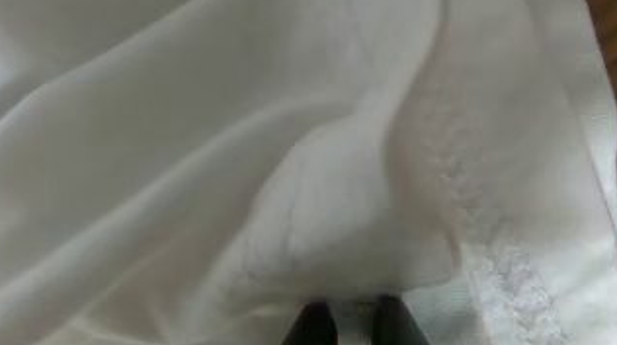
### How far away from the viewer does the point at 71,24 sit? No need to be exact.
Roughly 3 in from the viewpoint.

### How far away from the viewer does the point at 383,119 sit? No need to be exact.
Roughly 3 in from the viewpoint.

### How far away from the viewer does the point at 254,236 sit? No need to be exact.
Roughly 4 in from the viewpoint.

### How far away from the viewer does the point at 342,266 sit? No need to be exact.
Roughly 4 in from the viewpoint.

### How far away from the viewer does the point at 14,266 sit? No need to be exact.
Roughly 4 in from the viewpoint.

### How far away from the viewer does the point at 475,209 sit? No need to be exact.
Roughly 4 in from the viewpoint.

